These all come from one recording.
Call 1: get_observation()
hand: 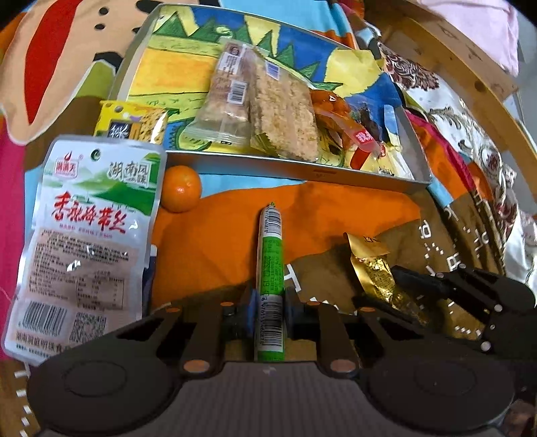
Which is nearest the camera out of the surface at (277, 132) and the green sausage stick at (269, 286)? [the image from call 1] The surface at (277, 132) and the green sausage stick at (269, 286) differ in depth, and the closer of them is the green sausage stick at (269, 286).
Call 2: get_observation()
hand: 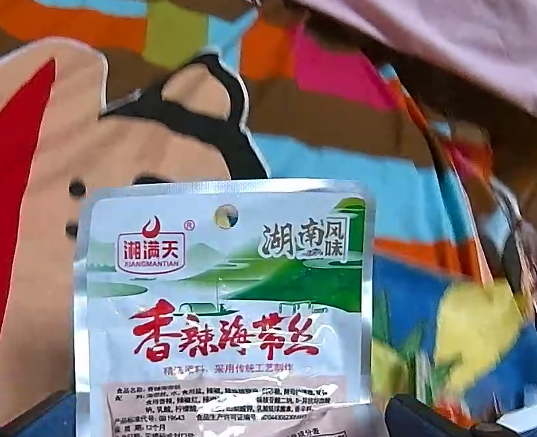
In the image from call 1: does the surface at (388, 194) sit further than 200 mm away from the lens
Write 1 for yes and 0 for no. 1
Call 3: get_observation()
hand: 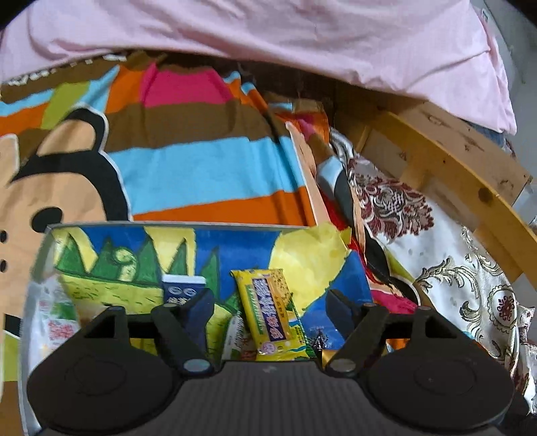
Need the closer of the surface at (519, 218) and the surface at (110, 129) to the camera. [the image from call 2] Between the surface at (519, 218) and the surface at (110, 129), the lens is nearest to the surface at (110, 129).
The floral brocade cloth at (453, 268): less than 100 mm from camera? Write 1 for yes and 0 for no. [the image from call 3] 0
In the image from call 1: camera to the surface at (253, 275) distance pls Looking through the camera, the surface at (253, 275) is about 170 mm away.
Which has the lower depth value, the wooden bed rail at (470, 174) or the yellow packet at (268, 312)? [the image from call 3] Of the wooden bed rail at (470, 174) and the yellow packet at (268, 312), the camera is closer to the yellow packet.
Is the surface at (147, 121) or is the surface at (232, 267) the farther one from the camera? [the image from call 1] In terms of distance to the camera, between the surface at (147, 121) and the surface at (232, 267) the larger belongs to the surface at (232, 267).
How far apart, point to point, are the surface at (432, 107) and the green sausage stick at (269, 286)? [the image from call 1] The green sausage stick at (269, 286) lies at a distance from the surface at (432, 107) of about 440 mm.
